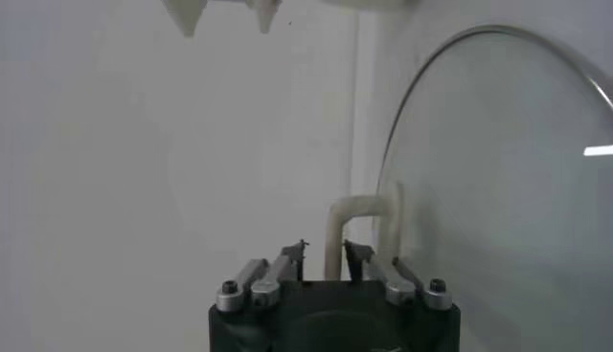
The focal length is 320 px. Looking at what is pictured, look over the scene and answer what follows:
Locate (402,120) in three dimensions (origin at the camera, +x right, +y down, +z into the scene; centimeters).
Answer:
(8.2, -5.0, 27.3)

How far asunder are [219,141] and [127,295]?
310mm

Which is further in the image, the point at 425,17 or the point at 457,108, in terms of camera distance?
the point at 425,17

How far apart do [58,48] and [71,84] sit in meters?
0.062

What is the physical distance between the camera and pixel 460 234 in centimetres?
17.0

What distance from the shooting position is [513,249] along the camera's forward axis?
13.0cm

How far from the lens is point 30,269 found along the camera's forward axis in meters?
0.516

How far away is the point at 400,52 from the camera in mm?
307

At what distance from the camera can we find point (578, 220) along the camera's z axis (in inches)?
4.07

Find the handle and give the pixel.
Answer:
(352,206)

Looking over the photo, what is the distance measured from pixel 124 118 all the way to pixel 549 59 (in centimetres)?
58.0

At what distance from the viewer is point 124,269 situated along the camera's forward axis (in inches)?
21.18

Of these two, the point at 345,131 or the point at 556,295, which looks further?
the point at 345,131

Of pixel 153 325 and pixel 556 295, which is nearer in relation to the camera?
pixel 556 295

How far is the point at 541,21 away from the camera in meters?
0.123

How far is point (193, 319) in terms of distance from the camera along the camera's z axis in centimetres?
55.8

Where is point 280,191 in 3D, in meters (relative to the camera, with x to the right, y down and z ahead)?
(-0.050, 0.026, 0.568)

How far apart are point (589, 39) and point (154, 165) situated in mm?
564
